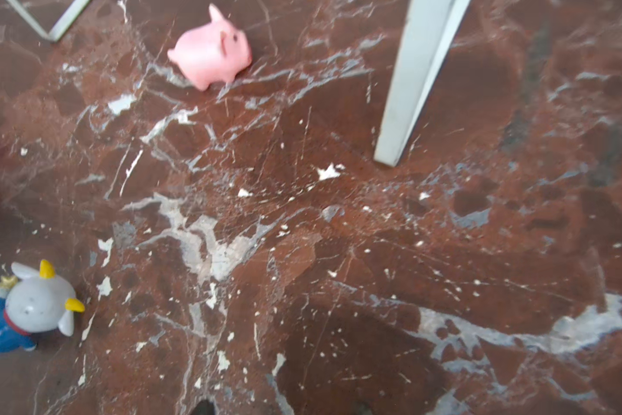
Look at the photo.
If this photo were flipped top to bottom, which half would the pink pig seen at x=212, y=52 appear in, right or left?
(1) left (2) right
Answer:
1
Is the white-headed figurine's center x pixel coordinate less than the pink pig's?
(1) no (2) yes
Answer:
2
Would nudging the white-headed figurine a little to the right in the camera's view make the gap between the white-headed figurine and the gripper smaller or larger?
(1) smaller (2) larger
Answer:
1
